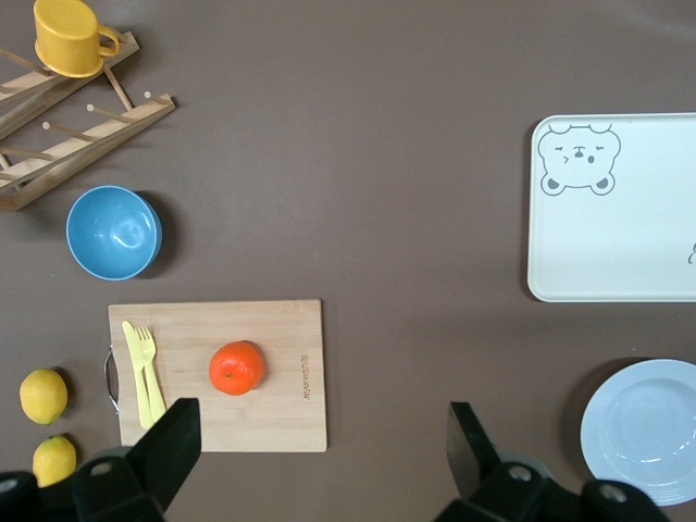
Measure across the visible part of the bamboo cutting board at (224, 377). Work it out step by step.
Actual size ≈ 32.5 cm
Opposite edges: (119, 380), (323, 375)
Size in the image = sqrt((323 - 119)^2 + (380 - 375)^2) = 204 px
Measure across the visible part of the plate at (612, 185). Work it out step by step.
Actual size ≈ 26.5 cm
Opposite edges: (611, 115), (611, 300)
Size in the image = 300 - 115 = 185 px
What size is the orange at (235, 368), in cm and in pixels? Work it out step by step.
Actual size ≈ 7.5 cm
Opposite edges: (216, 388), (255, 349)
Size in the image = sqrt((255 - 216)^2 + (388 - 349)^2) = 55 px
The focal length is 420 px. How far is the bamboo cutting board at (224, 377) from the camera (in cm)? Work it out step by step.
Distance from the camera = focal length * actual size / size in the image = 420 * 32.5 / 204 = 66.9 cm
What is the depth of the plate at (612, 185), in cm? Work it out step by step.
Distance from the camera = focal length * actual size / size in the image = 420 * 26.5 / 185 = 60.2 cm
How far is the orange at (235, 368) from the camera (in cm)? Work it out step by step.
Distance from the camera = focal length * actual size / size in the image = 420 * 7.5 / 55 = 57.3 cm
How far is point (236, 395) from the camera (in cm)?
60.0
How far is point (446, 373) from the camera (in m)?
0.640
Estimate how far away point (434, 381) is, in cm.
64.2
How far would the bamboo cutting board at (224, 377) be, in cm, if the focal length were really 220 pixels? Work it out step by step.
Distance from the camera = focal length * actual size / size in the image = 220 * 32.5 / 204 = 35.0 cm
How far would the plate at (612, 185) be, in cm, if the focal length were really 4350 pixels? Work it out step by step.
Distance from the camera = focal length * actual size / size in the image = 4350 * 26.5 / 185 = 623.1 cm
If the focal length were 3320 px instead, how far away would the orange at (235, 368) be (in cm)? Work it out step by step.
Distance from the camera = focal length * actual size / size in the image = 3320 * 7.5 / 55 = 452.7 cm
